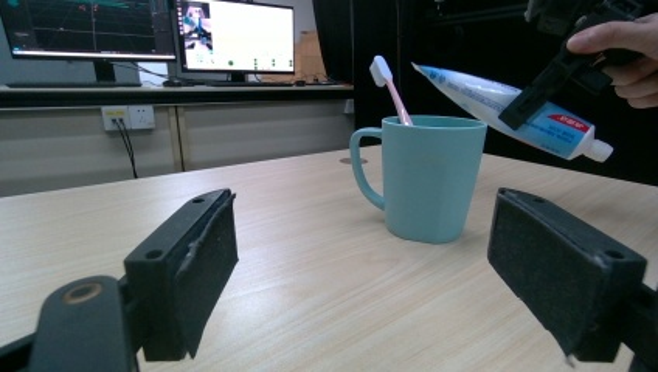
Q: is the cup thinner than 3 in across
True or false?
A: false
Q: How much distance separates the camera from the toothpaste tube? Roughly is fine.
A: Maybe 13 in.
